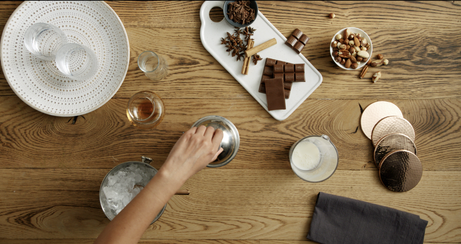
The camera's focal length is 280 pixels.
Quick one: depth of the spot at pixel column 456, row 108? Report lengths in cm. Use a full sentence.
The spot at pixel column 456, row 108 lies at roughly 66.9 centimetres from the camera.

Estimate the camera's range to the white bowl of nuts at pixel column 350, row 48. Report lengths in cm. Use a full sentence.
From the viewpoint of this photo, the white bowl of nuts at pixel column 350, row 48 is 63.8 centimetres away.

The upside-down glass at pixel column 76, row 62: less than 100 centimetres from camera? Answer yes or no.
yes

Distance between the glass of amber liquid at pixel column 145, row 110 and the upside-down glass at pixel column 76, row 62 please
Report lengths in cm. Use a full sentence.
A string stretched from the glass of amber liquid at pixel column 145, row 110 to the upside-down glass at pixel column 76, row 62 would measure 18.2 centimetres.

Let me know the depth of the glass of amber liquid at pixel column 145, row 110. Report lengths in cm. Use a full sentence.
Judging by eye, the glass of amber liquid at pixel column 145, row 110 is 61.2 centimetres from the camera.

How far off is the hammered copper coaster at pixel column 392, row 128 from whoever took this picture? Report lengths in cm. Use a full sentence.
In camera coordinates, the hammered copper coaster at pixel column 392, row 128 has a depth of 65.5 centimetres.

In three-dimensional space, how far apart are the white bowl of nuts at pixel column 350, row 48 and the hammered copper coaster at pixel column 392, row 128? Report lengths in cm. Reply in plain English.
Straight-line distance, the white bowl of nuts at pixel column 350, row 48 to the hammered copper coaster at pixel column 392, row 128: 20.9 centimetres.

How far are the spot at pixel column 370, row 71 and the spot at pixel column 454, row 68 from each other? Report lengths in cm. Use a full sentence.
The vector from the spot at pixel column 370, row 71 to the spot at pixel column 454, row 68 has a length of 20.3 centimetres.

